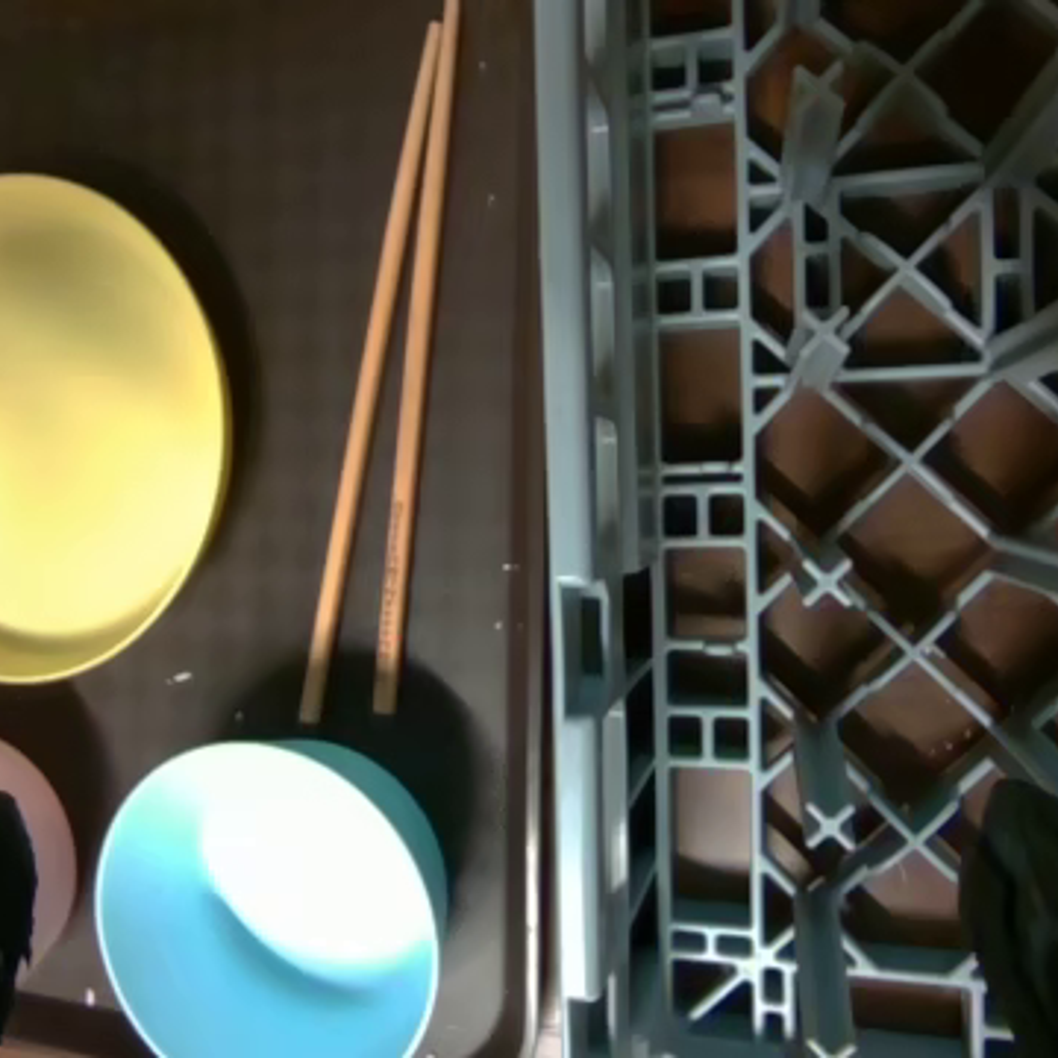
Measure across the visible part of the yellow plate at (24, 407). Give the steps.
True size ≈ 18.6 cm
Edge pixels: (22, 177), (22, 680)
Apparent size = 680 - 177 = 503 px
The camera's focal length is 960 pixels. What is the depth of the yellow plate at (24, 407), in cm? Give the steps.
Depth = focal length · true size / apparent size = 960 · 18.6 / 503 = 35.5 cm
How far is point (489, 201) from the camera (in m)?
0.311
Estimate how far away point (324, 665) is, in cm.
33.3
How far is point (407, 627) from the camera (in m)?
0.326
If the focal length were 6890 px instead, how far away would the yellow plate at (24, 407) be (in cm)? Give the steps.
Depth = focal length · true size / apparent size = 6890 · 18.6 / 503 = 254.8 cm
